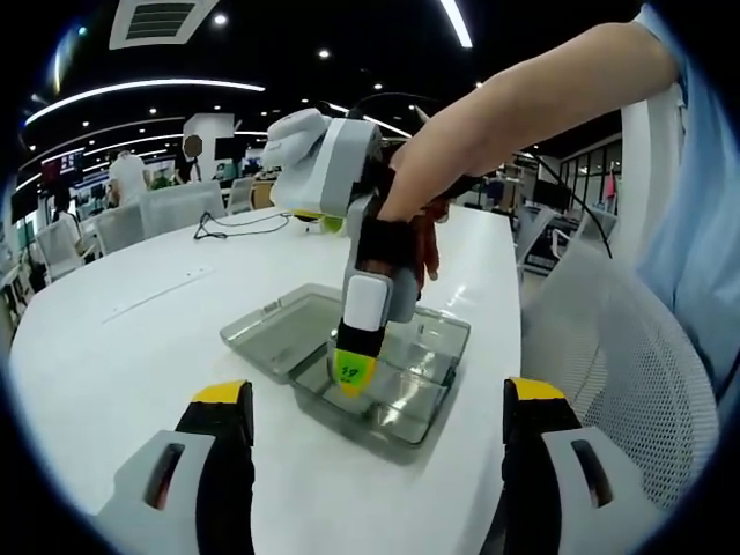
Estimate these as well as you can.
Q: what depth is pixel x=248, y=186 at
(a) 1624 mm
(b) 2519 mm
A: (b)
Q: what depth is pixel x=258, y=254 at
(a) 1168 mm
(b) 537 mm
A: (b)
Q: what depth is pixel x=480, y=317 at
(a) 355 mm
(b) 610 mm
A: (a)
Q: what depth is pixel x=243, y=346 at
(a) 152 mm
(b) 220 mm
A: (b)
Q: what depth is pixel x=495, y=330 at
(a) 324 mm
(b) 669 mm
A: (a)
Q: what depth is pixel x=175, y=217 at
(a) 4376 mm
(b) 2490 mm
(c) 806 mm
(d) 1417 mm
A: (c)
